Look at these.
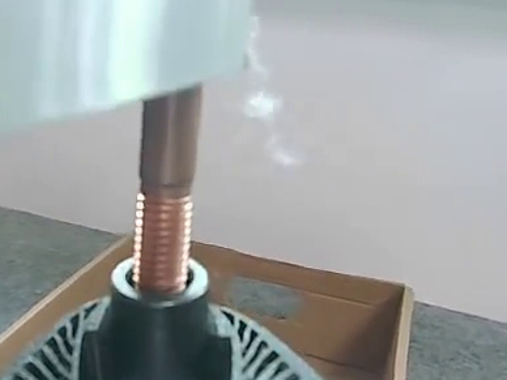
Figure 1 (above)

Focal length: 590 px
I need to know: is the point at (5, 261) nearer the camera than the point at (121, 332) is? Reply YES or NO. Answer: NO
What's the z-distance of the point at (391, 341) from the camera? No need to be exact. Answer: ~376 mm
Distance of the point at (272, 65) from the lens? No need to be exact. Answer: ~447 mm
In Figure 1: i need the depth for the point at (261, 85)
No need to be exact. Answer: ~456 mm
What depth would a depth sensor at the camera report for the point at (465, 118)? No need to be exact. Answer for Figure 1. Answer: ~414 mm
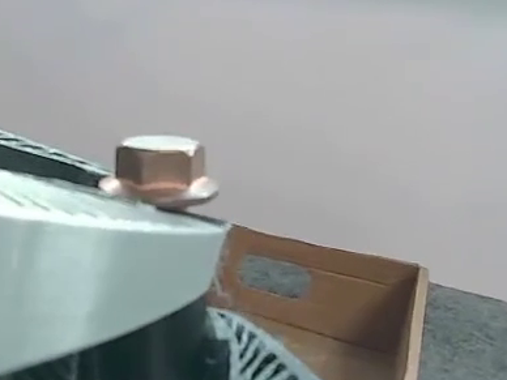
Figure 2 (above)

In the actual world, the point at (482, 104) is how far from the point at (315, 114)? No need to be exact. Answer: ~116 mm
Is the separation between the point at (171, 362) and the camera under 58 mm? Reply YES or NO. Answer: NO
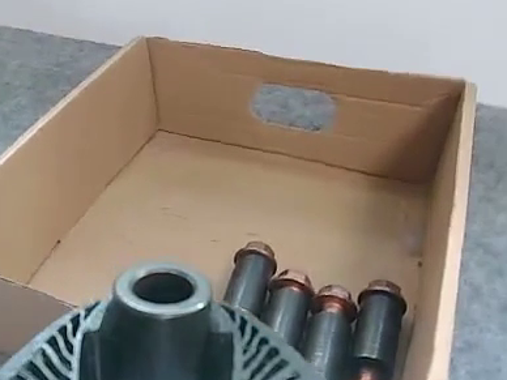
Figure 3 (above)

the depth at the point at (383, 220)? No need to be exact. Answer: ~329 mm
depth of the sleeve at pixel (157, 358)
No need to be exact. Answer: ~108 mm
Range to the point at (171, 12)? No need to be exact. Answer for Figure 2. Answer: ~462 mm
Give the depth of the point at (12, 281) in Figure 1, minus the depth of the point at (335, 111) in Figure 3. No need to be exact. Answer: 118 mm
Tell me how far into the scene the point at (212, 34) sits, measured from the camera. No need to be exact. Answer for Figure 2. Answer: ~457 mm
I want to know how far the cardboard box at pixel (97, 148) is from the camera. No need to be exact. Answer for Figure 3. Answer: ~327 mm
